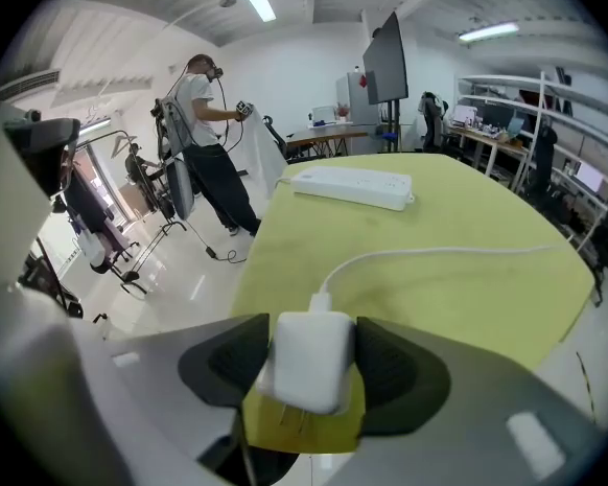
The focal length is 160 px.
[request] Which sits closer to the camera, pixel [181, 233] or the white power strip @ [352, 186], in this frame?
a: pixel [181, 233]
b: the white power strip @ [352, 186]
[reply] b
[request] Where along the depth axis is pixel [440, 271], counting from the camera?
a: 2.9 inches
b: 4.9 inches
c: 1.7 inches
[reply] b
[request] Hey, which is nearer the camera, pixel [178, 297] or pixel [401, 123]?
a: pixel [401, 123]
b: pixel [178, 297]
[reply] b
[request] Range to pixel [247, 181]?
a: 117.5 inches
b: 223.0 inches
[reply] a
